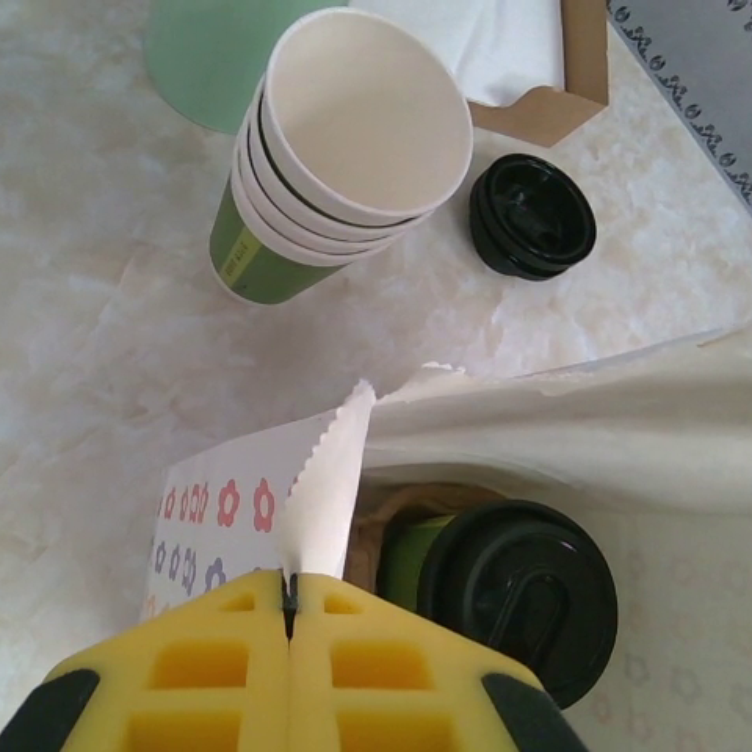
1. In the real world, how wide is the spare black lid near (531, 215)?
0.087m.
2. Camera distance of the spare black lid near (531, 215)?
0.435m.
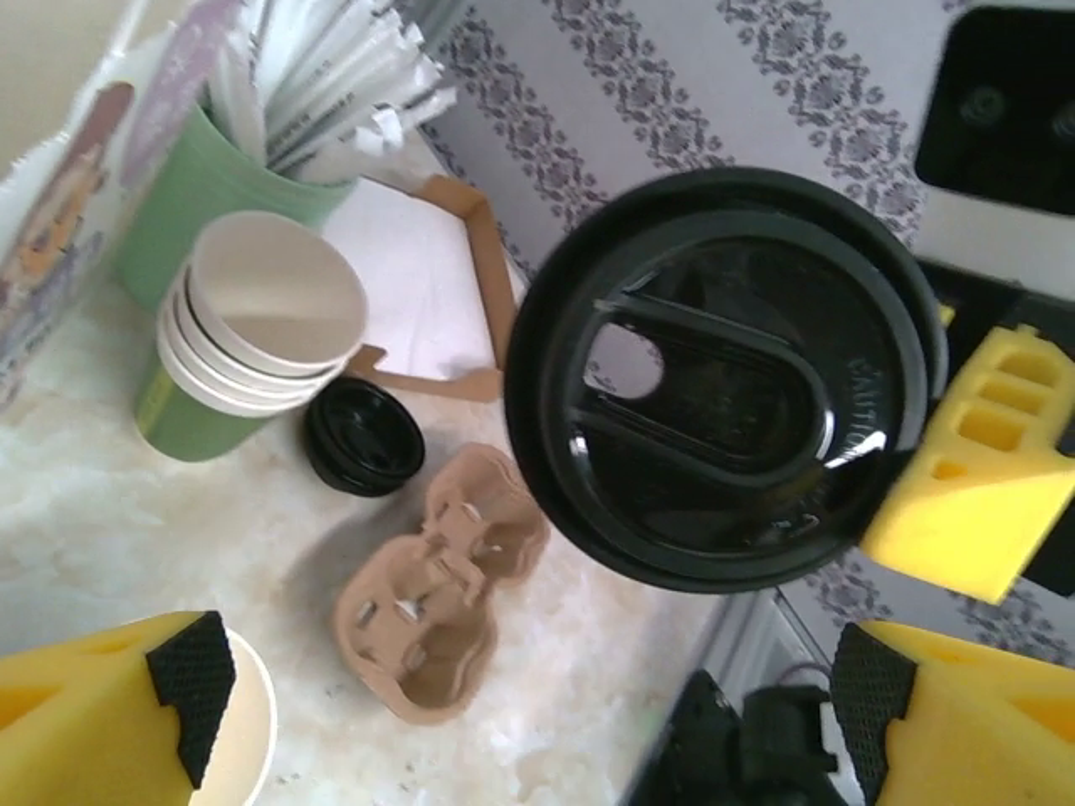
3. In the real world, how wide is the takeout coffee near (729, 378)?
0.077m.
4. Camera distance of the takeout coffee near (729, 378)?
0.127m.
